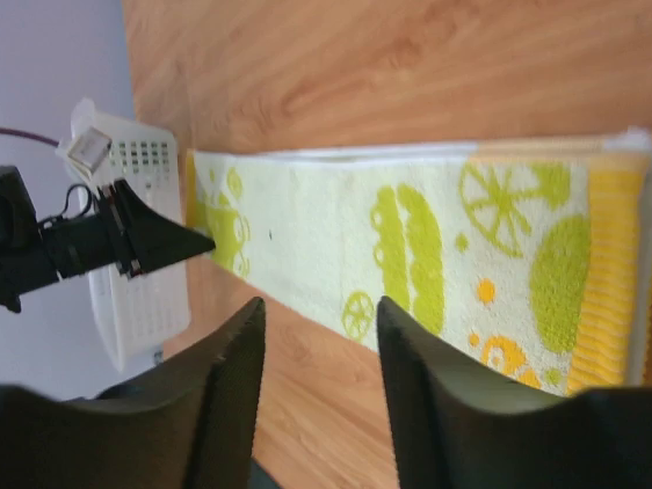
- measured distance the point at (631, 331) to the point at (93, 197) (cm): 46
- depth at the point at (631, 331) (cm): 15
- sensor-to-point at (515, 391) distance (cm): 7
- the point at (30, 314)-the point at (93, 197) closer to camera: point at (93, 197)
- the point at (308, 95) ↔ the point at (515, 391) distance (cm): 29
